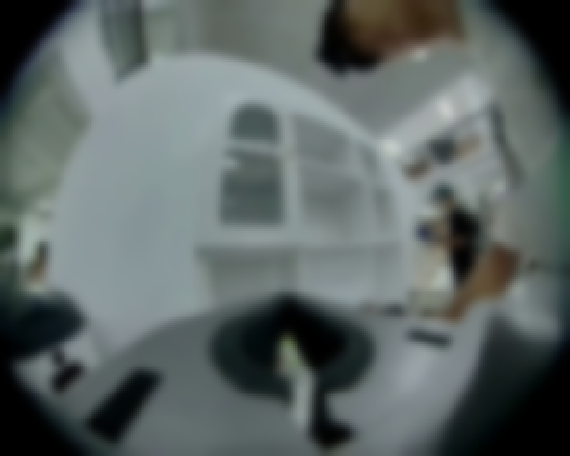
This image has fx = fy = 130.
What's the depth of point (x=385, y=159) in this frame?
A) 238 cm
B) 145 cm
B)

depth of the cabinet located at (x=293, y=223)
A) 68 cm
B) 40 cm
B)

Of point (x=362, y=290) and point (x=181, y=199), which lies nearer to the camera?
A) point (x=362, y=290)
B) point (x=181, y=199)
B)

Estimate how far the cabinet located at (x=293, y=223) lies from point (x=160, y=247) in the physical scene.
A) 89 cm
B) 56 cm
B)

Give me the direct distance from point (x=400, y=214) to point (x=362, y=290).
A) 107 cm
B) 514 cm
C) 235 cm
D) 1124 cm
A)

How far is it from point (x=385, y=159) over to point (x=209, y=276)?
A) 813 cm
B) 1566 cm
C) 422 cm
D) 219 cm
D)

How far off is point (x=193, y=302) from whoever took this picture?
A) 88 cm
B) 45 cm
B)

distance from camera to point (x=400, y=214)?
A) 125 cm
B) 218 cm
A)

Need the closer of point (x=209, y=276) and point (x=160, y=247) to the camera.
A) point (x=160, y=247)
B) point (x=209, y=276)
B)

